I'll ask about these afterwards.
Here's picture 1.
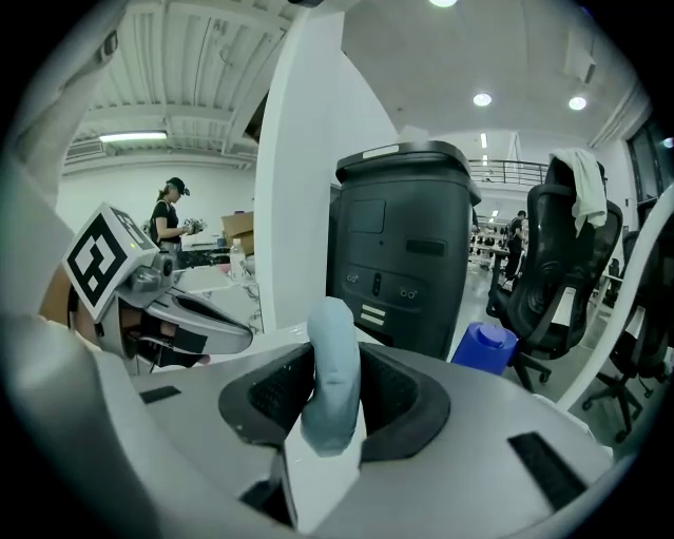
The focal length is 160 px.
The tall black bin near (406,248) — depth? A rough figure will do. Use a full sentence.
The z-distance from the camera to the tall black bin near (406,248) is 50 centimetres.
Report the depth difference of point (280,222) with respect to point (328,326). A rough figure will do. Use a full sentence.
Measured from the camera, point (280,222) sits behind point (328,326) by 41 centimetres.
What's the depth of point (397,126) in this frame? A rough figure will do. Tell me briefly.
Looking through the camera, point (397,126) is about 355 centimetres away.
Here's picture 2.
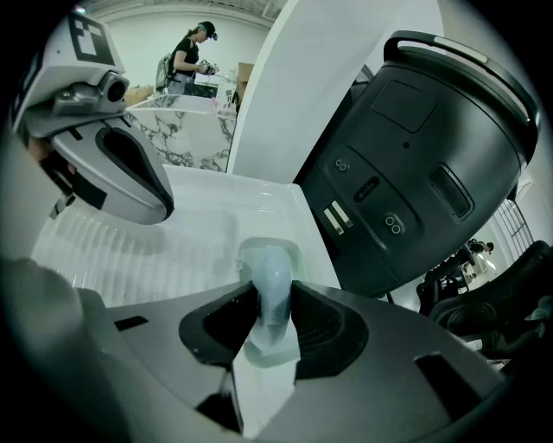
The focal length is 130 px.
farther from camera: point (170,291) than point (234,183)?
no
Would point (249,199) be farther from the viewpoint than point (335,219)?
no
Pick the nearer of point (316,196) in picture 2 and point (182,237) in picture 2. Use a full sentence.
Of point (316,196) in picture 2 and point (182,237) in picture 2, nearest the camera position is point (182,237) in picture 2.
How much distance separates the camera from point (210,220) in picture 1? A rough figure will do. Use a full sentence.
Point (210,220) in picture 1 appears at a camera distance of 296 centimetres.
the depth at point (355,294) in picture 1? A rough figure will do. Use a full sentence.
The range from the camera to point (355,294) in picture 1 is 65 centimetres.
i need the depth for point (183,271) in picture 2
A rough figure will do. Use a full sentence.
The z-distance from the camera to point (183,271) in picture 2 is 15 centimetres.
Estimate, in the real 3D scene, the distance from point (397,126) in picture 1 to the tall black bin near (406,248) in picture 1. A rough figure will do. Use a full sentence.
The distance separating point (397,126) in picture 1 and the tall black bin near (406,248) in picture 1 is roughly 537 centimetres.
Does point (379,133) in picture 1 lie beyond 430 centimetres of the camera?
no
